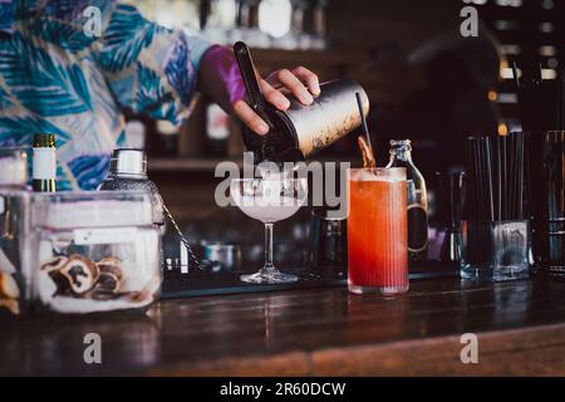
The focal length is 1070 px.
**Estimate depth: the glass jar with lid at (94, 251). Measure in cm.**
118.8

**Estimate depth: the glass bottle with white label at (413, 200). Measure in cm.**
153.6

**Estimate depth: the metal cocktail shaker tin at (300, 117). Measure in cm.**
144.8

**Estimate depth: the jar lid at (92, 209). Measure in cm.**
119.2

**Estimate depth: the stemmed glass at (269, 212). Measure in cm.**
148.4

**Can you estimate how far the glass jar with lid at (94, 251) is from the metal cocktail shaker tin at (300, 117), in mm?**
388

